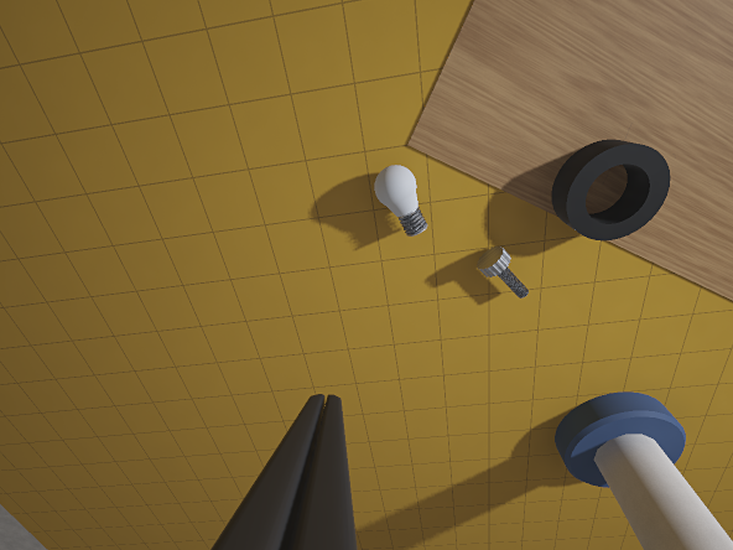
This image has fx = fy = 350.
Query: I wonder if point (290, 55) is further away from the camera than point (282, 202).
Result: No
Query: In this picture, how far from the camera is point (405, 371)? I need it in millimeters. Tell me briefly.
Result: Close to 271 millimetres.
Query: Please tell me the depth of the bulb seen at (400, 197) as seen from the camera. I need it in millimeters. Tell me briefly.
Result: Around 187 millimetres.
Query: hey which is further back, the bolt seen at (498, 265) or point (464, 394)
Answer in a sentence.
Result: I think point (464, 394).
